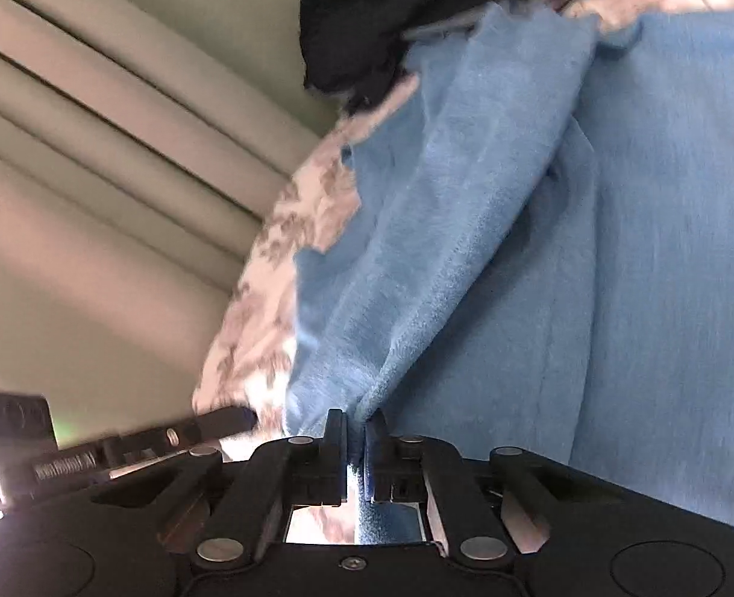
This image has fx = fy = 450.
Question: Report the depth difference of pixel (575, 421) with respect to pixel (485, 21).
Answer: Around -10.5cm.

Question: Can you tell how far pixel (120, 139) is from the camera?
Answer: Around 37.4cm.

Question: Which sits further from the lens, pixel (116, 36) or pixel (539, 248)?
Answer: Pixel (116, 36).

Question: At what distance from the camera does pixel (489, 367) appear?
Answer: Around 17.1cm.

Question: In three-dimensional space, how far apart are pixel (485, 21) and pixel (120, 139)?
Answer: Around 34.3cm.

